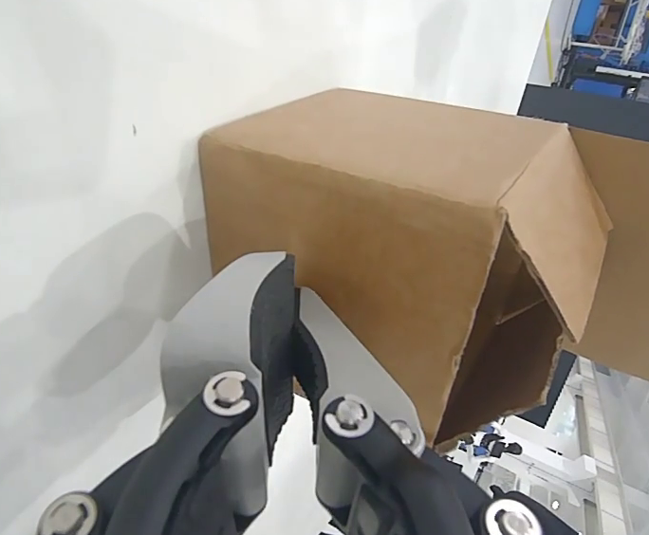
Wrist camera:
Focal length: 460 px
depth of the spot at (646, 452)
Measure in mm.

5862 mm.

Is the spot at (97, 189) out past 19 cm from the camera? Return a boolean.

False

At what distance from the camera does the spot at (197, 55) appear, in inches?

4.5 in.

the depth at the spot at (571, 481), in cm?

543.7 cm.

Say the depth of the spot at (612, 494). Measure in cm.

530.2 cm.

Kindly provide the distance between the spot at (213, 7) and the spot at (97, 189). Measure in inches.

2.2 in.

